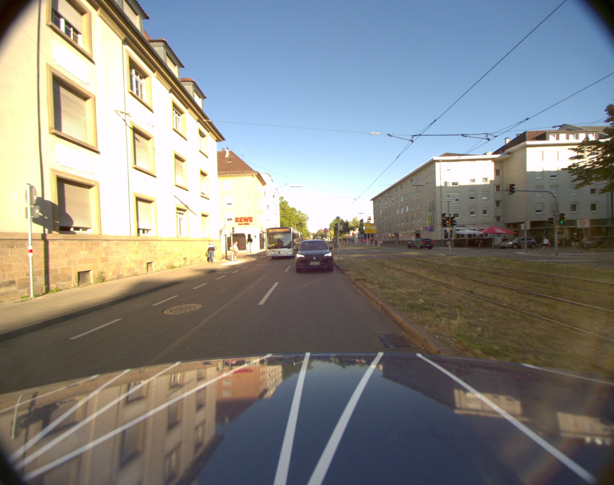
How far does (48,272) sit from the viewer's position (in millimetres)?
6787

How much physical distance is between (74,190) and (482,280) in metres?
14.8

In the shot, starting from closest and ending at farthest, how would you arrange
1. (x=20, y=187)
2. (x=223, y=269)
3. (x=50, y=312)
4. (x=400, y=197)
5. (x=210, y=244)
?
(x=50, y=312) < (x=20, y=187) < (x=223, y=269) < (x=210, y=244) < (x=400, y=197)

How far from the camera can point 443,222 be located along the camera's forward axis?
1713 centimetres

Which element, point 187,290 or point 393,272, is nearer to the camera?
point 187,290

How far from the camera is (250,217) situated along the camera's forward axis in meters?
36.5

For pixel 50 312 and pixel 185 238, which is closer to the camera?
pixel 50 312

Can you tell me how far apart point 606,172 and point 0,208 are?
1969 cm

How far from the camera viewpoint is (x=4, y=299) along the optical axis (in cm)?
578

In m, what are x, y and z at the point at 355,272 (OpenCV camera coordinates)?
(2.03, 1.21, 9.28)

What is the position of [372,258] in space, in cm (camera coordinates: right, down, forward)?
(480, 98, 1606)

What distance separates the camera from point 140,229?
10.9 metres

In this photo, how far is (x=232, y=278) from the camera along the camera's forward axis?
10331 millimetres

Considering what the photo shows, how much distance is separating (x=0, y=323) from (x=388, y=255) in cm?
1888

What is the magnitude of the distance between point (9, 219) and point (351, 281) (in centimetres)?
1028

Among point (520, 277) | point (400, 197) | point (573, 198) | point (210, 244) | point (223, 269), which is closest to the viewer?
point (520, 277)

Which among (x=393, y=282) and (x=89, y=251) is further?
(x=89, y=251)

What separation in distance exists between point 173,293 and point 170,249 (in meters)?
6.17

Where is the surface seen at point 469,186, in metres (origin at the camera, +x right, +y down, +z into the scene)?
(27.15, -9.76, 36.26)

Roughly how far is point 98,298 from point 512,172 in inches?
2018

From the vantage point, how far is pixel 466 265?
10939 mm

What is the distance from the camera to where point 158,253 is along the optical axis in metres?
11.7

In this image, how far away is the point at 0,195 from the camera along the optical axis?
5781mm
